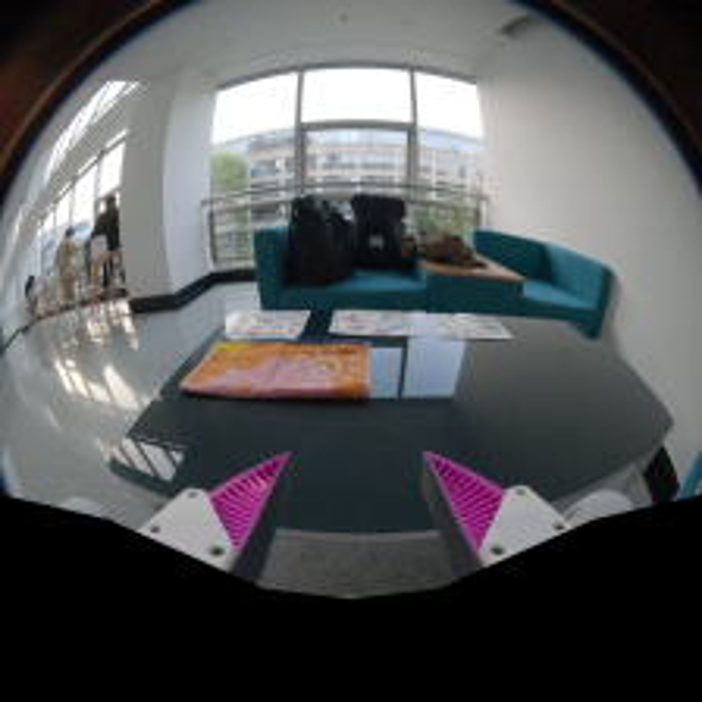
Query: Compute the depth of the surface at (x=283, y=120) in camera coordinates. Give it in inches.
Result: It's 87.3 inches away.
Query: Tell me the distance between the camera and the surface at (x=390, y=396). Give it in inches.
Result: Roughly 17.2 inches from the viewpoint.
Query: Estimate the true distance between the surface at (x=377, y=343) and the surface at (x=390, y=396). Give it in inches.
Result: I'd say 7.3 inches.
